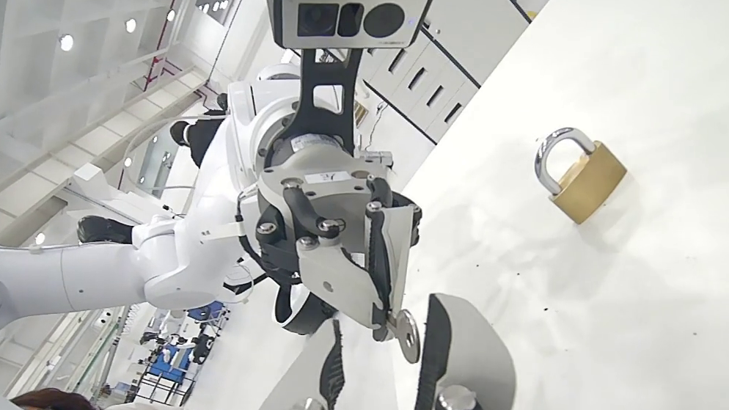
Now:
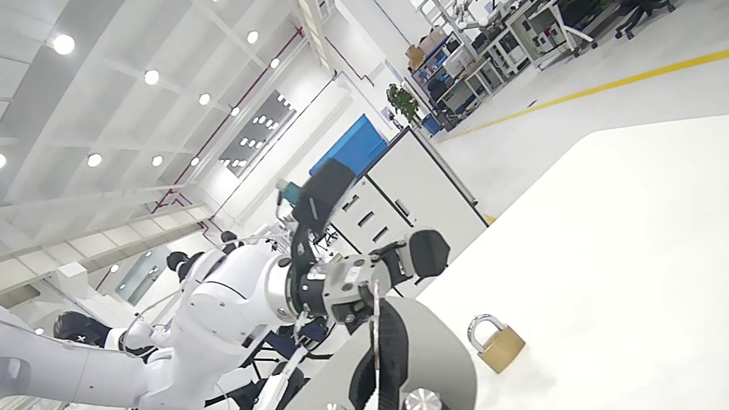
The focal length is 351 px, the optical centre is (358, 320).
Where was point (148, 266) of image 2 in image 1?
[160, 153]
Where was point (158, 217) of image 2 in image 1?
[151, 94]
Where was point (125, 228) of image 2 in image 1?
[123, 114]
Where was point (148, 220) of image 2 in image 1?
[142, 100]
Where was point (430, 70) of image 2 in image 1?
out of view
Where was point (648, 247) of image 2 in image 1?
out of view
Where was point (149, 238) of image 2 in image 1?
[149, 121]
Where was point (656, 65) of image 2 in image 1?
out of view
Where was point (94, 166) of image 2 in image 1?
[69, 49]
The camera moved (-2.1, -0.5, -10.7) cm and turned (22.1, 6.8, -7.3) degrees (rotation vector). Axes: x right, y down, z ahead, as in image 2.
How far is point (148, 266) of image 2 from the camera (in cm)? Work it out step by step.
Match in image 1: (160, 153)
Lens distortion: too large to triangulate
Depth ≈ 554.4 cm
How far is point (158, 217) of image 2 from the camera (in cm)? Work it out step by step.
Match in image 1: (151, 94)
Lens distortion: too large to triangulate
Depth ≈ 566.0 cm
